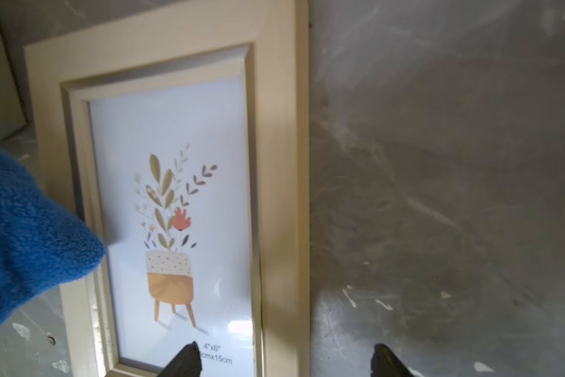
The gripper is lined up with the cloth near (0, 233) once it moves 4.4 inches to the left and 1.5 inches up.
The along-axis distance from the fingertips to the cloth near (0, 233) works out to 0.9 inches.
